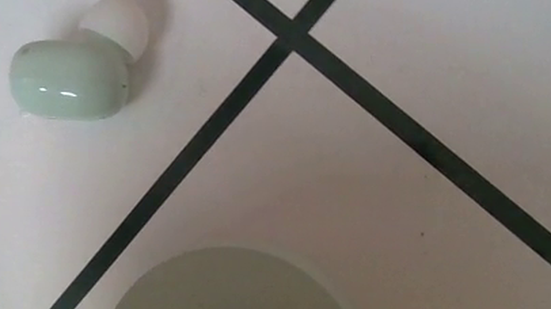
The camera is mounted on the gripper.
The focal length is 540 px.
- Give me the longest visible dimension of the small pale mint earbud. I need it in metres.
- 0.03 m.
